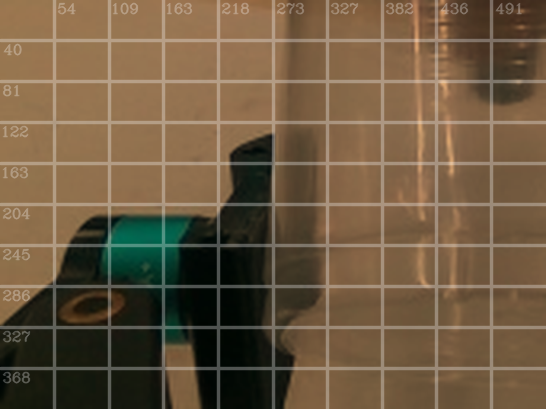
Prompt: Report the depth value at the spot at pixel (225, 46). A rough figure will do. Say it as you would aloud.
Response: forty-nine centimetres

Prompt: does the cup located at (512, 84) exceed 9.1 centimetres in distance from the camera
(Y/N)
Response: N

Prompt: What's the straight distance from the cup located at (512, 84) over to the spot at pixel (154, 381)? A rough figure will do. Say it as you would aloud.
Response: five centimetres

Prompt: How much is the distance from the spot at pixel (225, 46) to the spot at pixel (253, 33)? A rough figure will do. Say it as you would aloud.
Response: three centimetres

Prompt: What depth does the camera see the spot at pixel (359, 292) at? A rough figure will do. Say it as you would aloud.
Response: eight centimetres

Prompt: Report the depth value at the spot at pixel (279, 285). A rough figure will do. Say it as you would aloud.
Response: eight centimetres

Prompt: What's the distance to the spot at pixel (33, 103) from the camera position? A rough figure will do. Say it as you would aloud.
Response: forty-two centimetres

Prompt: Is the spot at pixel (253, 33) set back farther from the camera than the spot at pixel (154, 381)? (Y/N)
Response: Y

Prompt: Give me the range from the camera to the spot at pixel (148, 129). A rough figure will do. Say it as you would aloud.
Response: thirty-nine centimetres

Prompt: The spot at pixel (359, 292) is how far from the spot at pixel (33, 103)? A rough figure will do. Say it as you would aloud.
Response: thirty-seven centimetres

